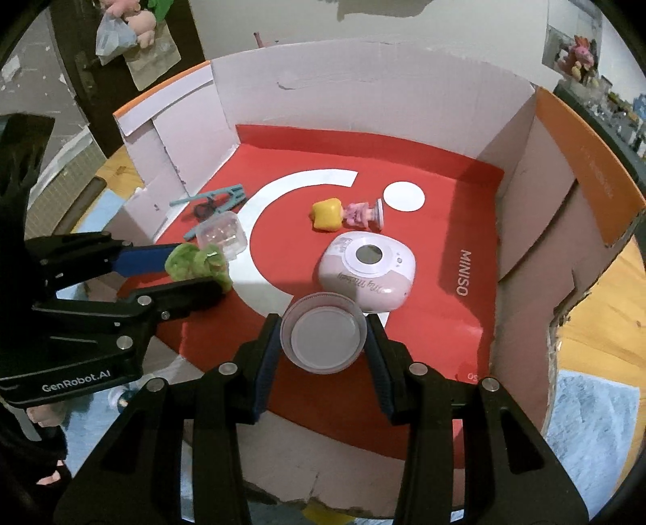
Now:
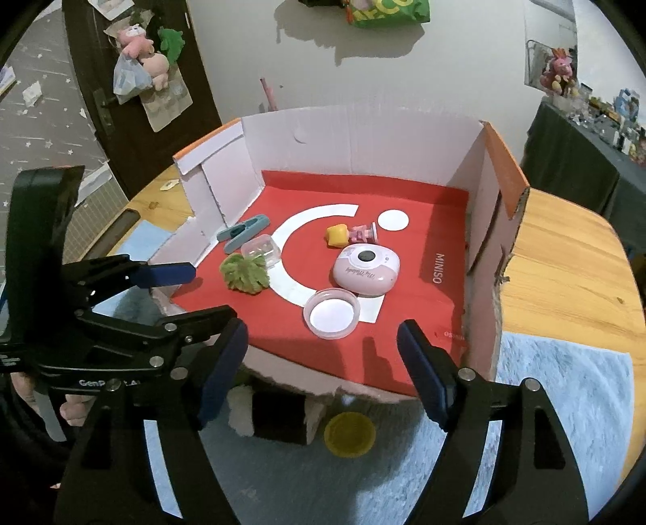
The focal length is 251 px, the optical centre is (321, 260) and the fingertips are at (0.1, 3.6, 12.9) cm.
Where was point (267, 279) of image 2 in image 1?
[227, 277]
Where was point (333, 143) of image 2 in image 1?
[328, 89]
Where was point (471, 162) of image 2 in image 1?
[512, 133]
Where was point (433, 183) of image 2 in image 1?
[459, 153]
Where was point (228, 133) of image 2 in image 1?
[192, 79]
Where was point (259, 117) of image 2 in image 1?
[234, 58]
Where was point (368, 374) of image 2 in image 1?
[367, 430]
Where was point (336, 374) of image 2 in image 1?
[321, 430]
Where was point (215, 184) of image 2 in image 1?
[172, 144]
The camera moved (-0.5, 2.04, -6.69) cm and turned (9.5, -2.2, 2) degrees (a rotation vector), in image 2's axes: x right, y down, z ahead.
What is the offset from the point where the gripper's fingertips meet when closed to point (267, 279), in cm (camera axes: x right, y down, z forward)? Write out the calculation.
Same point in image 1: (227, 277)
Lens distortion: small
With the camera's turn undone = (227, 277) rotated by (-9.5, 2.2, -2) degrees = (237, 322)
Parallax in y = 322 - 279 = 43 px
Pixels from centre = 322 - 260 = 62 px
Depth = (focal length * move down - pixels from centre * move ahead) / parallax = (251 * 2.04 - 62 * (-6.69)) / 43 = (512.04 - (-414.78)) / 43 = 926.82 / 43 = 21.6 cm
Right of the camera ~ -4.8 cm
Down from the camera ~ 1.7 cm
Offset = (right, down, depth) - fingertips = (-4.8, 1.7, 21.6) - (0.1, 3.6, 12.9) = (-4.9, -1.9, 8.7) cm
If I closed now, would that point be between the fingertips? no
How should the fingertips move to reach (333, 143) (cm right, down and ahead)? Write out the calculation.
Same point in image 1: (328, 89)
Lens distortion: too large to triangulate
Depth by eye ~ 25.8 cm
Right of the camera ~ 1.3 cm
Down from the camera ~ -13.0 cm
Offset = (right, down, depth) - fingertips = (1.3, -13.0, 25.8) - (0.1, 3.6, 12.9) = (1.2, -16.6, 12.9) cm
If I closed now, would that point be between the fingertips? no
